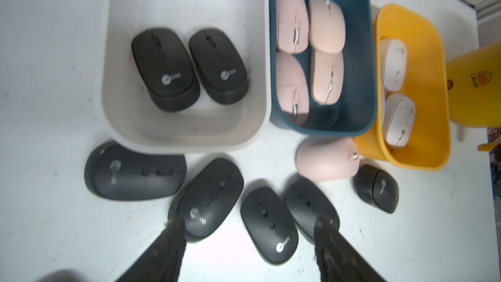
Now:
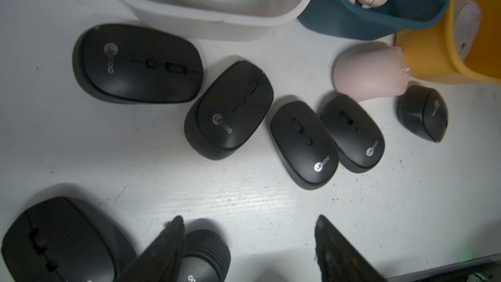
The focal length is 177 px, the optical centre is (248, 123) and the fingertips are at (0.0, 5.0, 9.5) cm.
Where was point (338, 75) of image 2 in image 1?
[299, 161]
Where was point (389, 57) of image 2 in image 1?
[338, 150]
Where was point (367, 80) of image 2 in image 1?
[322, 166]
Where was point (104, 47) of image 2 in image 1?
[111, 165]
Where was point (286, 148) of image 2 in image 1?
[252, 231]
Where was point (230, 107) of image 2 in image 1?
[205, 202]
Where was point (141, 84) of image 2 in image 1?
[135, 188]
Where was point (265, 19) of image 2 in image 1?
[232, 146]
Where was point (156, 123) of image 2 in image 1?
[146, 211]
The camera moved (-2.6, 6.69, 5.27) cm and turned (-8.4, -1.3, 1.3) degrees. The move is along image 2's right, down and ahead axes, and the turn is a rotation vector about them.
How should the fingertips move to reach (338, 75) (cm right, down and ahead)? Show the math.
Same point in image 1: (299, 161)
Lens distortion: small, but non-square pixels can throw off triangulation
Depth by eye ≈ 21.5 cm
Right of the camera ≈ 11.0 cm
Down from the camera ≈ -5.4 cm
Offset = (right, down, depth) - fingertips = (11.0, -5.4, 21.5) - (0.0, 5.0, 9.5) = (11.0, -10.4, 12.0) cm
Would the fingertips close on that exact spot? no
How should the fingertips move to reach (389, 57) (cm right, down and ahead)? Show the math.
Same point in image 1: (338, 150)
Lens distortion: small, but non-square pixels can throw off triangulation
Depth by eye ≈ 20.3 cm
Right of the camera ≈ 16.2 cm
Down from the camera ≈ -7.1 cm
Offset = (right, down, depth) - fingertips = (16.2, -7.1, 20.3) - (0.0, 5.0, 9.5) = (16.2, -12.1, 10.8) cm
Would the fingertips close on that exact spot? no
